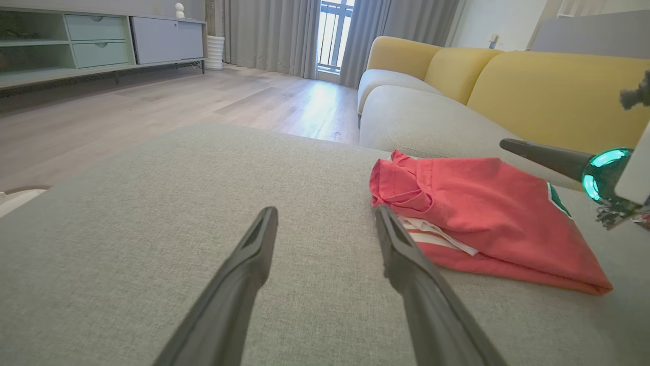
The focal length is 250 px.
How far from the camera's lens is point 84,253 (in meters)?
0.183

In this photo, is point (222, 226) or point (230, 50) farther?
point (230, 50)

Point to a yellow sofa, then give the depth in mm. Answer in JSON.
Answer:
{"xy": [532, 86], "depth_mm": 966}

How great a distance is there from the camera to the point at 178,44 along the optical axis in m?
2.145

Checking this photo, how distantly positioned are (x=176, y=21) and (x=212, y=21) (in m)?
0.886

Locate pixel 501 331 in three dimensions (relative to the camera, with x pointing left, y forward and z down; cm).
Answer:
(-13.3, 18.0, 10.4)

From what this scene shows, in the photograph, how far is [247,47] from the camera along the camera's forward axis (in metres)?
3.406

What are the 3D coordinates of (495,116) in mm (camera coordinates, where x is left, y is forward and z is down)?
(-825, 1174, -374)

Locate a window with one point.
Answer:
[333,35]

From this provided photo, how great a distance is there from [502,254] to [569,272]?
2.40 inches

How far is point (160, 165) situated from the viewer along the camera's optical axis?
30.2cm

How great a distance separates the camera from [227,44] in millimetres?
3400

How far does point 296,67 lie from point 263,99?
167.2 centimetres

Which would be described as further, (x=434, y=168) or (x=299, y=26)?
(x=299, y=26)

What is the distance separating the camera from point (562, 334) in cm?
18.5

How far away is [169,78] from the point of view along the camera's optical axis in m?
2.232

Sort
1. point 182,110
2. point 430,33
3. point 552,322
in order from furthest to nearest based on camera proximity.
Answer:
1. point 430,33
2. point 182,110
3. point 552,322

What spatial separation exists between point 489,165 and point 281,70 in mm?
3759

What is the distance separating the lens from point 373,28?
312.4 centimetres
